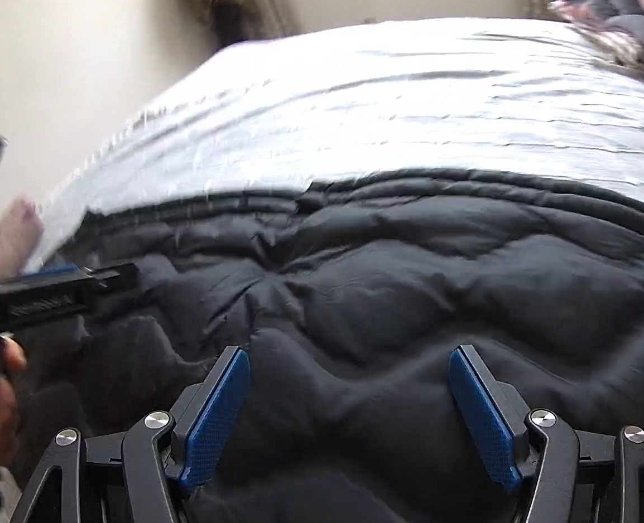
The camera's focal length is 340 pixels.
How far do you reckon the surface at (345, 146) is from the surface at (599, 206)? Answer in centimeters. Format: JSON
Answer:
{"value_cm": 30.2}
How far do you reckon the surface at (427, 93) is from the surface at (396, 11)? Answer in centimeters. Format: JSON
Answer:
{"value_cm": 209.2}
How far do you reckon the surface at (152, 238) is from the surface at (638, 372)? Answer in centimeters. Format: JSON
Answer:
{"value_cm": 31.9}
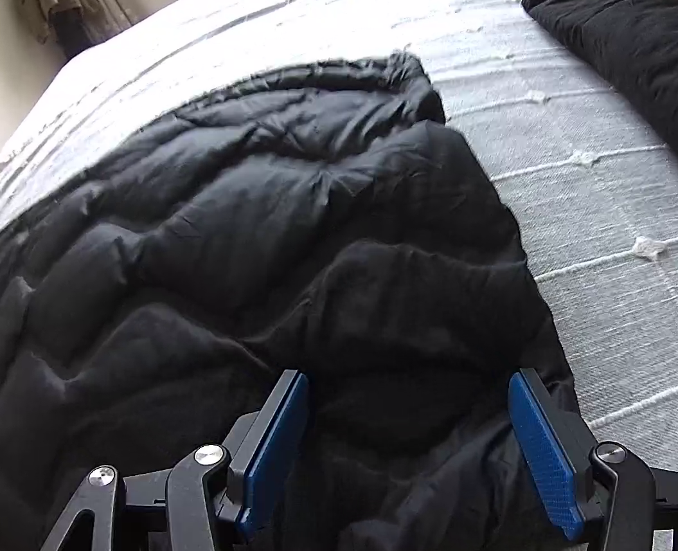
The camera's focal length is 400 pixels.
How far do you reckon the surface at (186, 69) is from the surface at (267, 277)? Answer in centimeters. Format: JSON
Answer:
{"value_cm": 50.4}
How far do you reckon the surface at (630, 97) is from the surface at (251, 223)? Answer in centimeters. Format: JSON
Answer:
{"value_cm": 25.0}
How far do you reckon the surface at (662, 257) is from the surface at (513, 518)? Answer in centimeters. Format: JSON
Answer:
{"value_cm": 15.3}
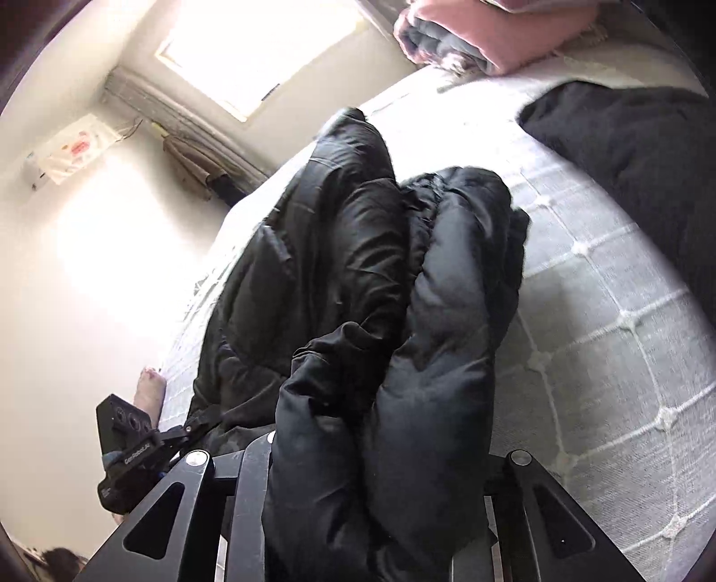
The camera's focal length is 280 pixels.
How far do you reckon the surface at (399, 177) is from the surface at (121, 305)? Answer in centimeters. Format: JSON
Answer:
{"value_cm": 190.9}
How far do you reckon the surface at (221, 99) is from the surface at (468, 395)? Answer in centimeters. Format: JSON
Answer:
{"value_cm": 308.9}
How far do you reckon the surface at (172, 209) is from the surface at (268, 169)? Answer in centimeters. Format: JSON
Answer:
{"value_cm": 109.7}
